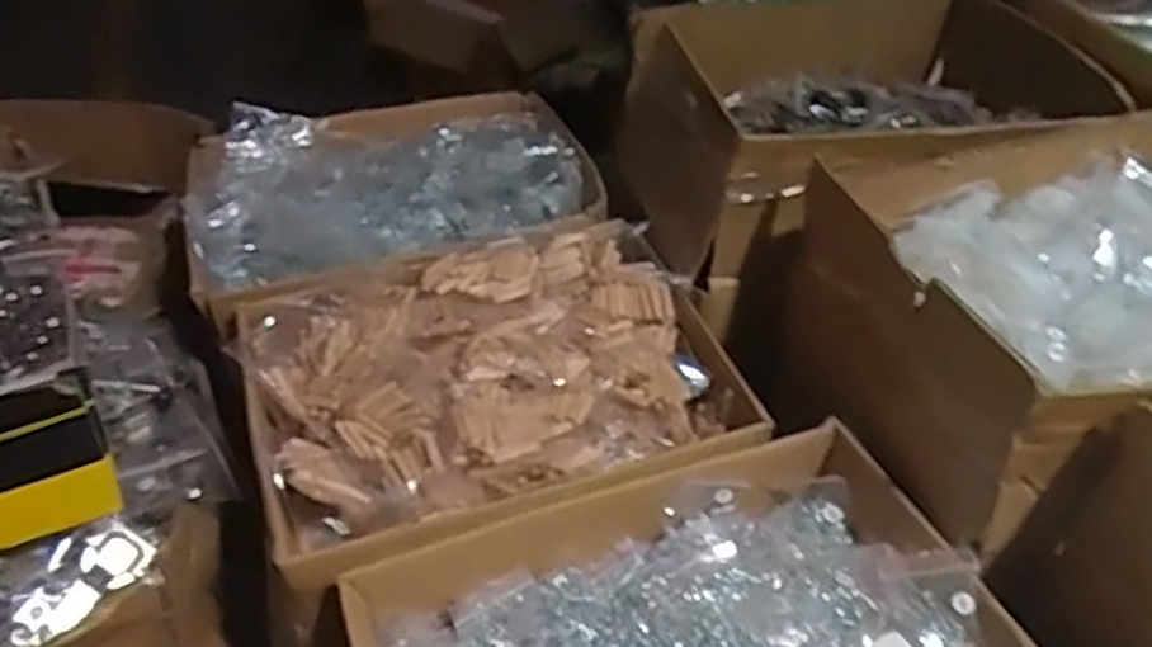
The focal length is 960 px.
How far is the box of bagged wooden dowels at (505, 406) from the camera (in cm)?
64.1
